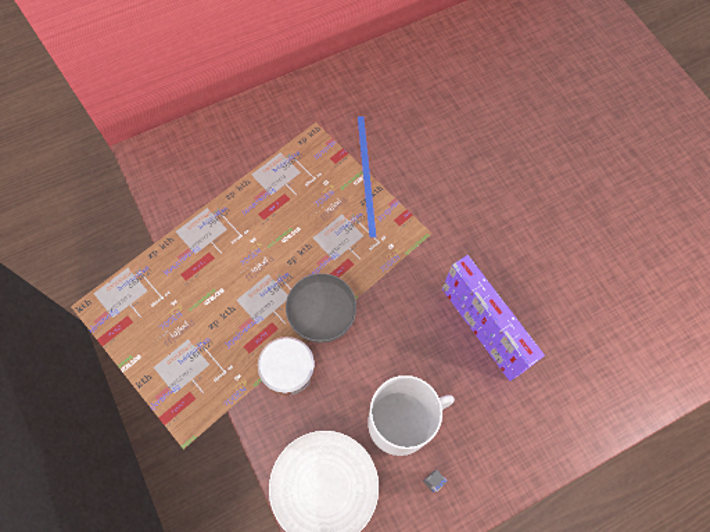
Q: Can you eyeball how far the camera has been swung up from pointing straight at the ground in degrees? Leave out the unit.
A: 21
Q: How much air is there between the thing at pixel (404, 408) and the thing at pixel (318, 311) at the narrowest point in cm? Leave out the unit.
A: 10.9
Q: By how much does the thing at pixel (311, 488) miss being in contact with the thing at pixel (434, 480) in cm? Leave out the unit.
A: 6.7
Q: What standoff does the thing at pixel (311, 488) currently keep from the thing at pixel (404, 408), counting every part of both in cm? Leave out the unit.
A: 2.1
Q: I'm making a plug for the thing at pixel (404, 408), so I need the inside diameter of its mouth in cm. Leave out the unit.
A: 9.2
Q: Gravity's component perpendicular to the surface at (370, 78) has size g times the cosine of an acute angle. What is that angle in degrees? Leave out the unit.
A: 0
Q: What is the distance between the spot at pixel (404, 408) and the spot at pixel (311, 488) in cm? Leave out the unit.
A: 18.0
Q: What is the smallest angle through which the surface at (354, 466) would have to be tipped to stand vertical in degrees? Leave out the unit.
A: 55
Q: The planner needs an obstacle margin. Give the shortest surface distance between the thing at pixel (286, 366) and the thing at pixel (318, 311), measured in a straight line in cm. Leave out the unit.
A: 0.7
